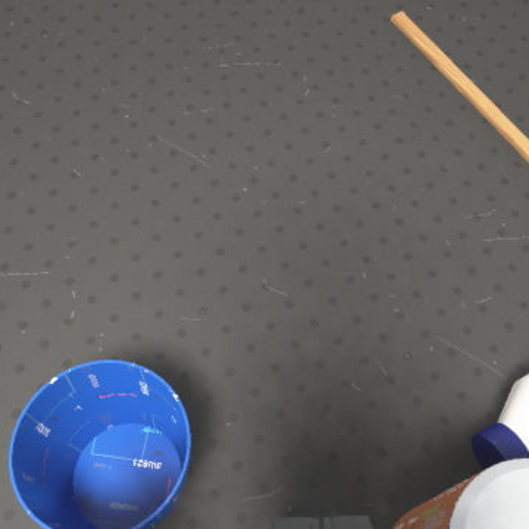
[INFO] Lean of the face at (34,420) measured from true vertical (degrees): 4 degrees
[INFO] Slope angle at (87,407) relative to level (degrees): 83 degrees
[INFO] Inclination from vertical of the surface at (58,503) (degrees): 7 degrees
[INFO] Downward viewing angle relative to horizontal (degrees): 62 degrees
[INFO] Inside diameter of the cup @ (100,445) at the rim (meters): 0.071 metres
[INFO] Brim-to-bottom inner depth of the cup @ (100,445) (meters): 0.075 metres
